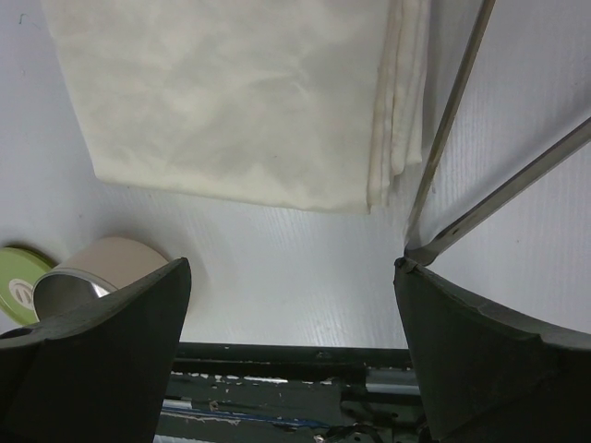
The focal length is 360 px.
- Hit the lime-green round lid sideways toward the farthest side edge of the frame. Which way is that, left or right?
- Right.
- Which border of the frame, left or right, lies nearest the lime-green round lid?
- Left.
